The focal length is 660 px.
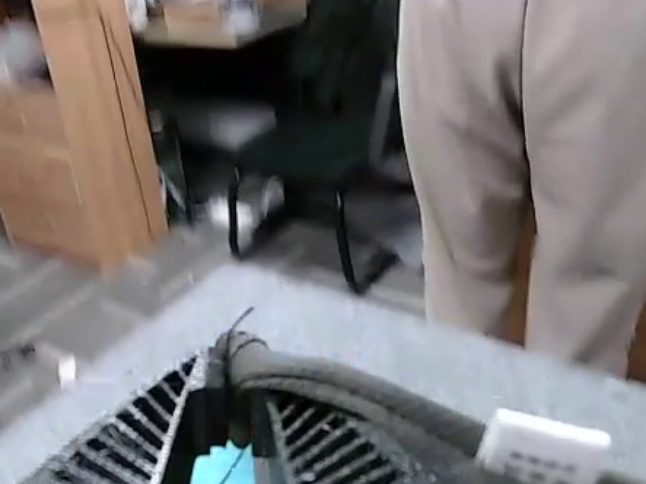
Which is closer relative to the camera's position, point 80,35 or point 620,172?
point 620,172

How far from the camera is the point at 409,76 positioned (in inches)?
31.34

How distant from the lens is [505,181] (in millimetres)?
824

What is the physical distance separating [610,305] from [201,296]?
484 millimetres

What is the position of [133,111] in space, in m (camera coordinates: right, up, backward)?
(-0.630, 0.435, -2.165)

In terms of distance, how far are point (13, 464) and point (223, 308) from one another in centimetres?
27.0

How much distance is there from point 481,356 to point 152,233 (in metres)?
1.900

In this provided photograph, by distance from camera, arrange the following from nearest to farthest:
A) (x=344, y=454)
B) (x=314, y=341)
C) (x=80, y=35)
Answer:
1. (x=344, y=454)
2. (x=314, y=341)
3. (x=80, y=35)

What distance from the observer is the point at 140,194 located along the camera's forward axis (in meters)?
2.277

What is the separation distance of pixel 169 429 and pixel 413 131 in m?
0.764

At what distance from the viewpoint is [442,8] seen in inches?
27.58

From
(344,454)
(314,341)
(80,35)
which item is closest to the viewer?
(344,454)

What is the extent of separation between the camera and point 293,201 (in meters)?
2.404

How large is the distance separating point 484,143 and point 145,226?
174.4 centimetres

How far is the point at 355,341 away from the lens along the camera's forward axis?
2.199ft

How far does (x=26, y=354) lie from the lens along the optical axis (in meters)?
1.894

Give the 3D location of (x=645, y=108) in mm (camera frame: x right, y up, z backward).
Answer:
(311, 129, -681)

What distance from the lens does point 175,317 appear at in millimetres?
753

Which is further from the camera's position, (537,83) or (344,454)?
(537,83)

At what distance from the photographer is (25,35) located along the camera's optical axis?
81.98 inches

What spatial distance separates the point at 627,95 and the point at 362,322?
0.336 m

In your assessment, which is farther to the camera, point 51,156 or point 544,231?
point 51,156

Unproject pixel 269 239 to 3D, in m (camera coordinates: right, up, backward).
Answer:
(-0.191, 0.008, -2.338)
